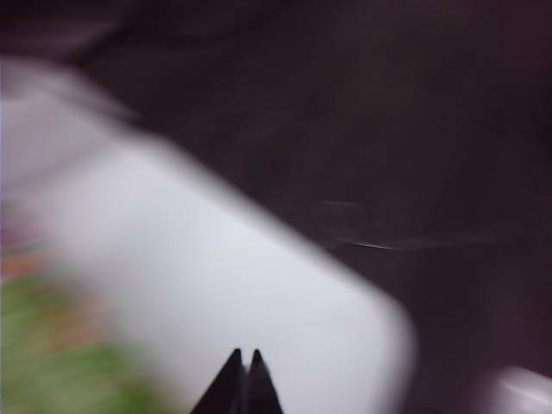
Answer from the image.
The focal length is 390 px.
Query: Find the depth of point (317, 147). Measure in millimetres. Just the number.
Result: 388
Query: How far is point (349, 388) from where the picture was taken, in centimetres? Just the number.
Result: 31.4
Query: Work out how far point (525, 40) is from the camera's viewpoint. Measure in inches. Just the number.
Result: 24.7
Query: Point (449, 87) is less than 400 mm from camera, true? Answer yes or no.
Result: no
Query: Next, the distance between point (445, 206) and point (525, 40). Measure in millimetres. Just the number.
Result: 394
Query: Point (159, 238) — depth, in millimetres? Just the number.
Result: 295
